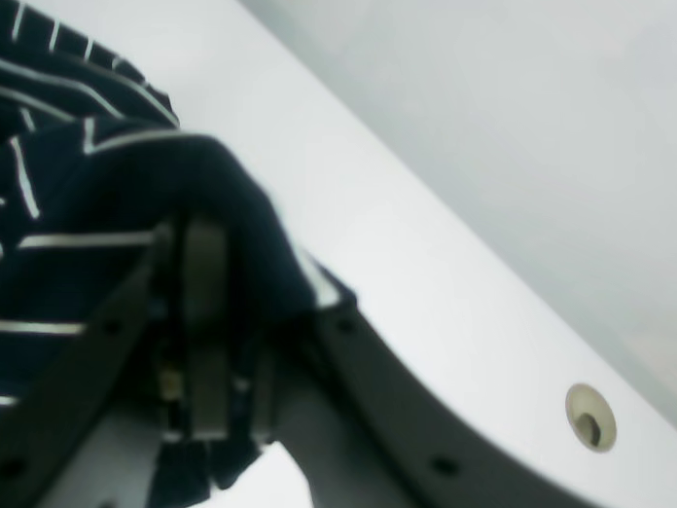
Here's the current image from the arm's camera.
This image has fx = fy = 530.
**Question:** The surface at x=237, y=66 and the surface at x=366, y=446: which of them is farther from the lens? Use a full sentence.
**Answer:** Measured from the camera, the farther of the surface at x=237, y=66 and the surface at x=366, y=446 is the surface at x=237, y=66.

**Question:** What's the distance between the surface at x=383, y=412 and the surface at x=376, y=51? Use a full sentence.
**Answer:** Measured point to point, the surface at x=383, y=412 and the surface at x=376, y=51 are 55.1 centimeters apart.

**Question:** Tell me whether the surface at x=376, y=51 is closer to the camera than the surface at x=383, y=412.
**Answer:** No.

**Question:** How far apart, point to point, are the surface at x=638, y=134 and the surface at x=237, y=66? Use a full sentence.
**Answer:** Between the surface at x=638, y=134 and the surface at x=237, y=66, the distance is 35.9 centimeters.

